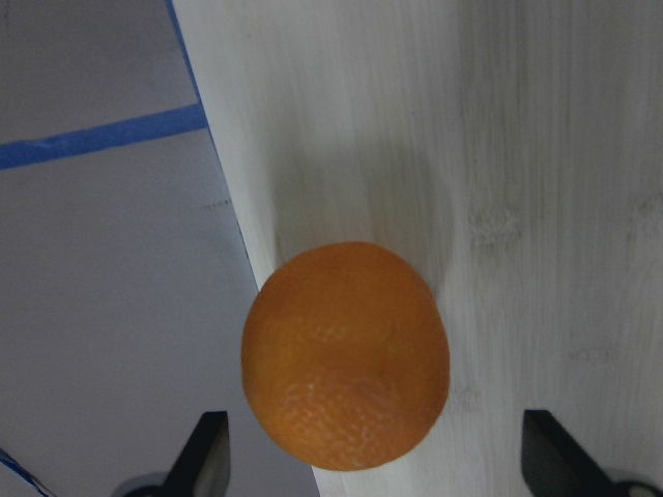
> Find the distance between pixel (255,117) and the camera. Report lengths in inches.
7.0
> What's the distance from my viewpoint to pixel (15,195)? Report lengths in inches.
8.4
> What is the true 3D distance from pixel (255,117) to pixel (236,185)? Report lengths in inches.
1.1
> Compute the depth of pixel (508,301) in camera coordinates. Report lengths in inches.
7.9
